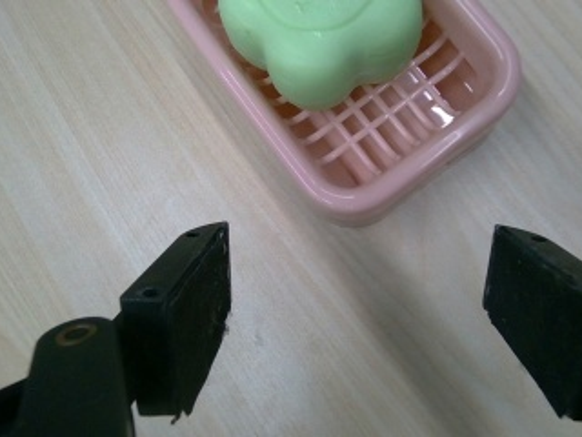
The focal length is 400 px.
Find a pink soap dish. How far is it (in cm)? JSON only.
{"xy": [361, 150], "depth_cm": 15.7}
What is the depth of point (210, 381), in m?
0.161
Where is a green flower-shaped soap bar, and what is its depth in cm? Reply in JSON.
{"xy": [330, 46], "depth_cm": 11.6}
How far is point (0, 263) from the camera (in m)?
0.176
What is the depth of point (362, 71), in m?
0.125
